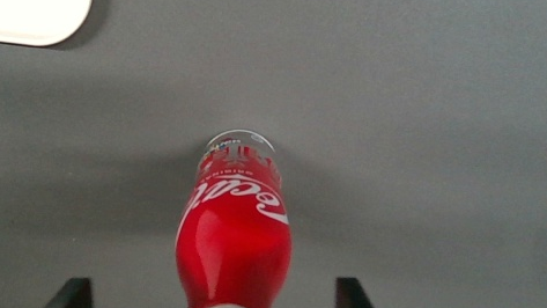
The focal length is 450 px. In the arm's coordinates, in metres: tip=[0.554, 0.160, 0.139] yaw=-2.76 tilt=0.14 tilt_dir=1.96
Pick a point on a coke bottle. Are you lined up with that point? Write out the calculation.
Coke bottle: pixel (231, 270)
Going straight down, the gripper lands at: (208, 289)
Offset right in the image ≈ 0.008 m
Offset up in the image ≈ 0.004 m
Image right, in the arm's axes = (cos(yaw), sin(yaw)) = (cos(-2.76), sin(-2.76)) = (-0.928, -0.372)
Image up, in the arm's axes = (-sin(yaw), cos(yaw)) = (0.372, -0.928)
Move = offset right × image right + offset up × image up = 0.008 × (-0.928, -0.372) + 0.004 × (0.372, -0.928) = (-0.006, -0.007) m
Goal = tip + move = (0.554, 0.160) + (-0.006, -0.007) = (0.548, 0.153) m
Length of the move = √((-0.006)² + (-0.007)²) = 0.009 m
Lined up (within 0.02 m)? 0.009 < 0.02, so yes
